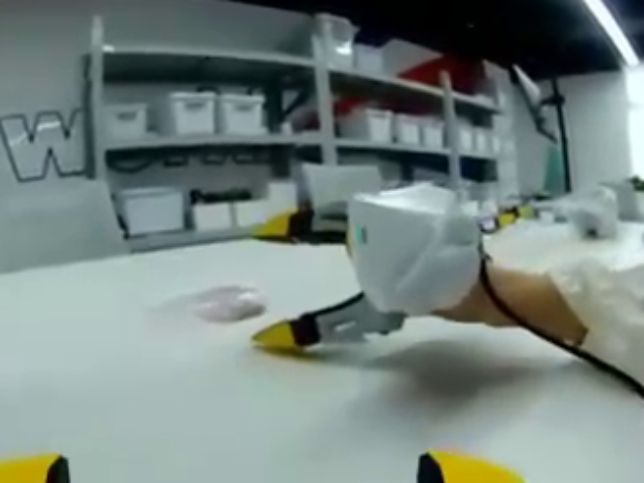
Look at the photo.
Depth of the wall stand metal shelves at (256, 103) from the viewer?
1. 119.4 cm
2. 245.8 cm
2. 245.8 cm
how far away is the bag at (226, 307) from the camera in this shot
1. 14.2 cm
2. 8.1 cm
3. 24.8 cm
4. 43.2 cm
4. 43.2 cm
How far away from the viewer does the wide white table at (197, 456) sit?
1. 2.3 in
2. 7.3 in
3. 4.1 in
2. 7.3 in
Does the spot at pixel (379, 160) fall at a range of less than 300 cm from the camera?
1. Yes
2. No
2. No
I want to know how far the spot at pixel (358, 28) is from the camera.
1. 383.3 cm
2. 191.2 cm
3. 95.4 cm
1. 383.3 cm
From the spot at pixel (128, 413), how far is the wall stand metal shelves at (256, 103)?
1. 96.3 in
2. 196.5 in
1. 96.3 in
